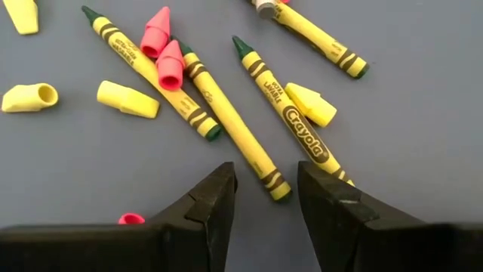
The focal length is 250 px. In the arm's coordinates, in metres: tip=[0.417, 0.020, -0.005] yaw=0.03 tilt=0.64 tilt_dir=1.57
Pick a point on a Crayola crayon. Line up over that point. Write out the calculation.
Crayola crayon: at (297, 129)
Where the gripper would land: (265, 178)
Offset right in the image ≈ 0.014 m
Offset up in the image ≈ 0.021 m
Image right, in the arm's axes = (cos(yaw), sin(yaw)) = (cos(0.03), sin(0.03)) = (1.000, 0.030)
Image up, in the arm's axes = (-sin(yaw), cos(yaw)) = (-0.030, 1.000)
Move = offset right × image right + offset up × image up = 0.014 × (1.000, 0.030) + 0.021 × (-0.030, 1.000) = (0.013, 0.021) m
New position = tip + move = (0.417, 0.020) + (0.013, 0.021) = (0.430, 0.041) m
Length of the move = √(0.013² + 0.021²) = 0.025 m
Lined up already (within 0.02 m)? 0.025 ≥ 0.02, so no
